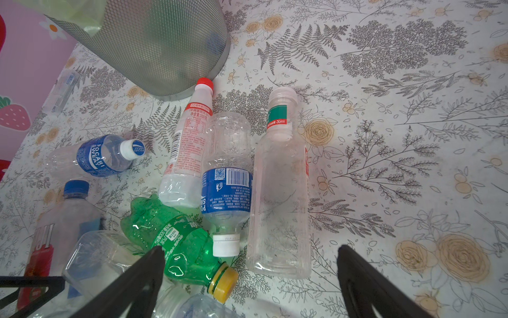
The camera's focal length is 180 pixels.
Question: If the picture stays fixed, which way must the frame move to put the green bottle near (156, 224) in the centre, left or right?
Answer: left

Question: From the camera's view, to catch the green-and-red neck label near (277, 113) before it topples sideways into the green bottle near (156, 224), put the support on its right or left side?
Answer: left

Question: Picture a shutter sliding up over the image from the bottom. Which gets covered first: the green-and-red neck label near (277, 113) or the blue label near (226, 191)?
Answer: the blue label

